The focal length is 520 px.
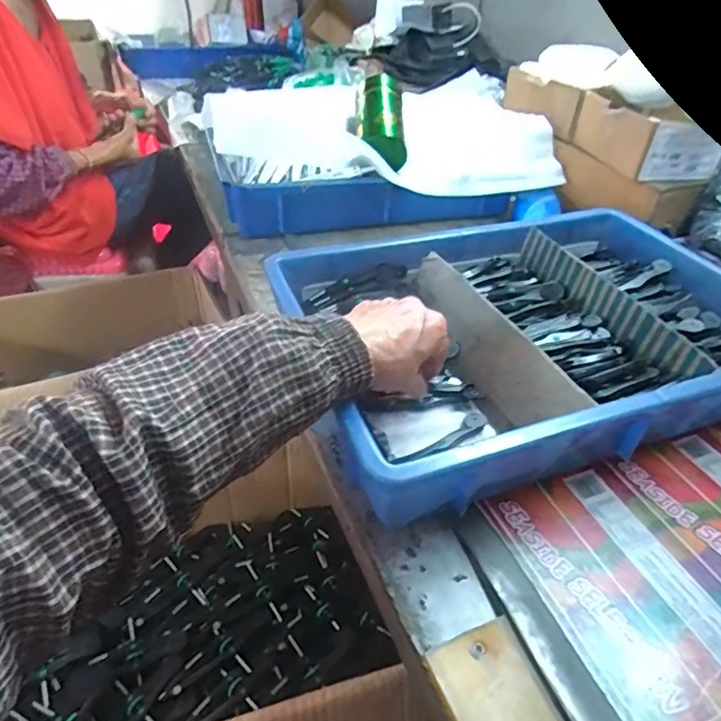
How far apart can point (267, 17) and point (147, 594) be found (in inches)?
84.82

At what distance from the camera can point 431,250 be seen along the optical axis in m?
0.55

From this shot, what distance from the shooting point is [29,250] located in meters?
1.07

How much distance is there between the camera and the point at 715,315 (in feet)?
1.72

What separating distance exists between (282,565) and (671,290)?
513mm

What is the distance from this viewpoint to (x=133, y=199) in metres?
1.09

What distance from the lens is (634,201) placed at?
677mm

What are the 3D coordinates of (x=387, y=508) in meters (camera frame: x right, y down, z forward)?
(0.017, 0.096, 0.339)

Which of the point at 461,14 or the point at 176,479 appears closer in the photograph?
the point at 176,479

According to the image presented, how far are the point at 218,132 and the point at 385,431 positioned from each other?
0.54 metres

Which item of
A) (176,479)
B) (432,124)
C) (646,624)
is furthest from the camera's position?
(432,124)

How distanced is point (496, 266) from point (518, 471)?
275mm

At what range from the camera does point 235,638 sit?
511 mm

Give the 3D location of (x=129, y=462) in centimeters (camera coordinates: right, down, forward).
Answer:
(-10.9, 4.8, 24.6)

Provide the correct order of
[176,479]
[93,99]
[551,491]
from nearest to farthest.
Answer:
[176,479] → [551,491] → [93,99]

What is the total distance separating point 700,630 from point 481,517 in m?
0.14

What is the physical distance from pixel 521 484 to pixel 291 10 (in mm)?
2227

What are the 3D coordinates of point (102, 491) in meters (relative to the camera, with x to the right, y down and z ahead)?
(-0.123, 0.063, 0.251)

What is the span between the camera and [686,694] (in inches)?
11.50

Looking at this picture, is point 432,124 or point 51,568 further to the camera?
point 432,124

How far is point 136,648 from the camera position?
0.51 m

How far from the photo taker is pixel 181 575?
563 millimetres

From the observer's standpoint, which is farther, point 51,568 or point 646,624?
point 646,624
